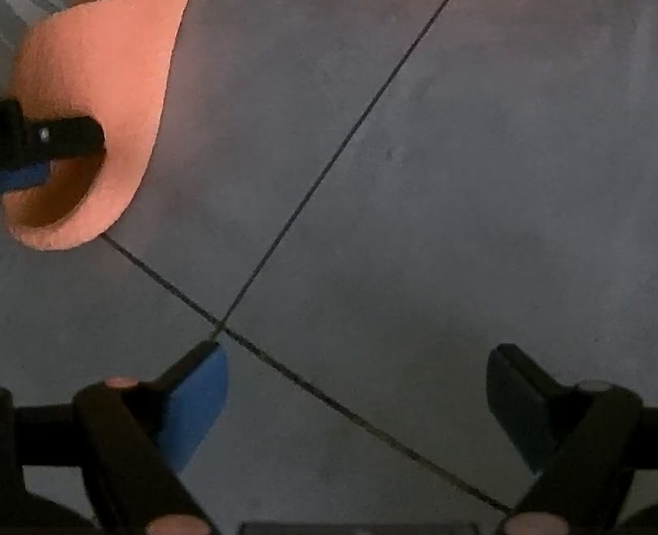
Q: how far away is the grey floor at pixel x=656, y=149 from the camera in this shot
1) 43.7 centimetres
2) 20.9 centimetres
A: 2
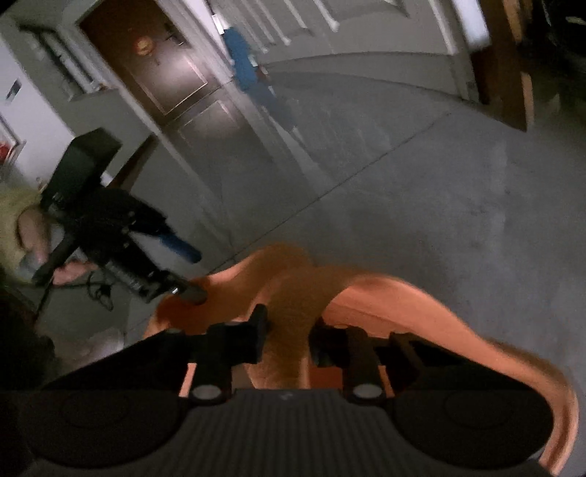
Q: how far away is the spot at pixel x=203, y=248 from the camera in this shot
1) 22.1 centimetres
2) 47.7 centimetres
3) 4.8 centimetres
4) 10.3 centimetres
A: 2
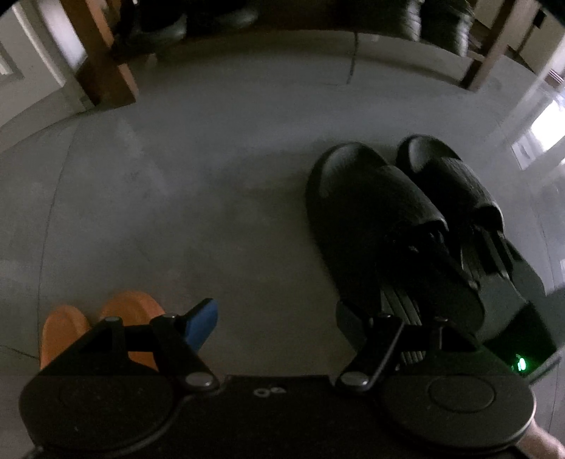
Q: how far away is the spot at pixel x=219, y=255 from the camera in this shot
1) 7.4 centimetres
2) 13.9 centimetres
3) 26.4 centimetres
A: 3
